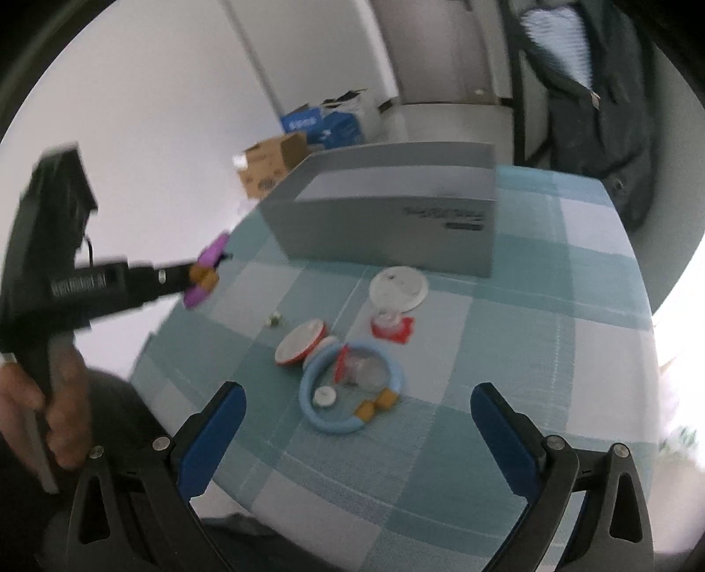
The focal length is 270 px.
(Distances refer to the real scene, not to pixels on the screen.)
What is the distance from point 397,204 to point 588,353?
0.148 metres

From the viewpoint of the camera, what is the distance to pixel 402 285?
0.612 feet

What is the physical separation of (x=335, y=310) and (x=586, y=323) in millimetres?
173

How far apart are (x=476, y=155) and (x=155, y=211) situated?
1.009 meters

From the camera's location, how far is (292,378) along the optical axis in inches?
6.60

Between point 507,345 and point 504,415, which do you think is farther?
point 507,345

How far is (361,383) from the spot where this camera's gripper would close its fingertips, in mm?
24

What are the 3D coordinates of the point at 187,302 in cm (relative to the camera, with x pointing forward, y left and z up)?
(14.5, 10.8, 0.1)

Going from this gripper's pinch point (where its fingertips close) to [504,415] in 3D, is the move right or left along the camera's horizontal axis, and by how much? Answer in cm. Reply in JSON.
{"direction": "right", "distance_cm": 4.7}

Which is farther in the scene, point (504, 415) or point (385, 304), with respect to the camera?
point (385, 304)

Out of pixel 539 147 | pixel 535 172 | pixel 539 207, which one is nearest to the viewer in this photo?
pixel 539 207

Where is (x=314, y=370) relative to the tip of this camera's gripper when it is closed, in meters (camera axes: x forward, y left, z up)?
(0.031, 0.029, -0.003)

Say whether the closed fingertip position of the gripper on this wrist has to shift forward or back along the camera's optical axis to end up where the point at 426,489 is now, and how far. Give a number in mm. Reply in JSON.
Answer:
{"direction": "back", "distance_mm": 23}

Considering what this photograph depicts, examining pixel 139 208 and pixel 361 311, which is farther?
pixel 139 208

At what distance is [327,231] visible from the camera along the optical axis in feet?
0.646

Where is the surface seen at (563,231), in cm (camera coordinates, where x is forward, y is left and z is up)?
(17.5, -17.0, 6.2)

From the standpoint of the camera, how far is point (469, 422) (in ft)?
0.398

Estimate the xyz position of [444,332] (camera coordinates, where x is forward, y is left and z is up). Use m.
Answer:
(0.158, -0.051, -0.016)

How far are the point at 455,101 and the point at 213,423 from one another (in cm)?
254.6

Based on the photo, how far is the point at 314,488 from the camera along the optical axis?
120 mm

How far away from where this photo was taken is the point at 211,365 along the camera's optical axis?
193 mm

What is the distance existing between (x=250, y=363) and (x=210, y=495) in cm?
10.3

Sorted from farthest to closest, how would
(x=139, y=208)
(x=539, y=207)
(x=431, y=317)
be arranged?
(x=139, y=208) > (x=539, y=207) > (x=431, y=317)

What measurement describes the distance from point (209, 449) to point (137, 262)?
997 mm

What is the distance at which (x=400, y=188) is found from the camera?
9.55 inches

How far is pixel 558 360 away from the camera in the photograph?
0.122 meters

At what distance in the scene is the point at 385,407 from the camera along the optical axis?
134 millimetres
